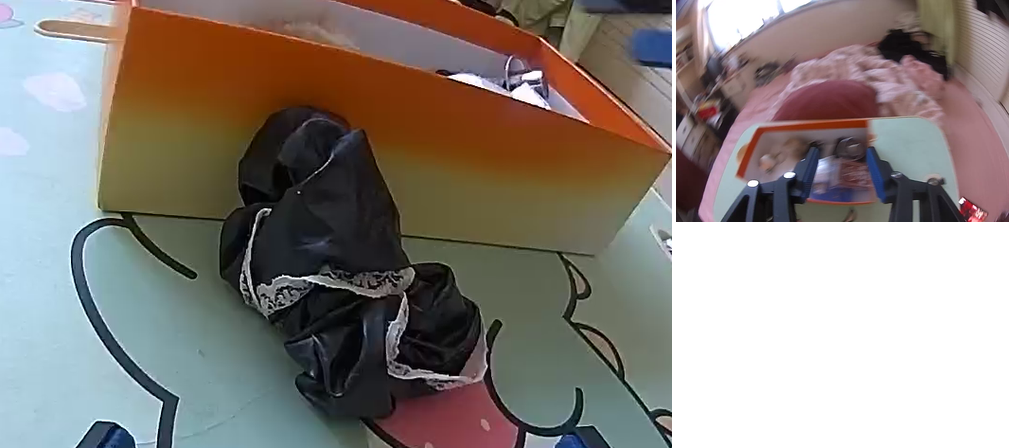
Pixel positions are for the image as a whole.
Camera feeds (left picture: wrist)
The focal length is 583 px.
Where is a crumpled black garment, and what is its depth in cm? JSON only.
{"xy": [336, 260], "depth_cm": 15.1}
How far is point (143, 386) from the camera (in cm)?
14.0
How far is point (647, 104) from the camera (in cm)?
101.5
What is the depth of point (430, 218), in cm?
23.5
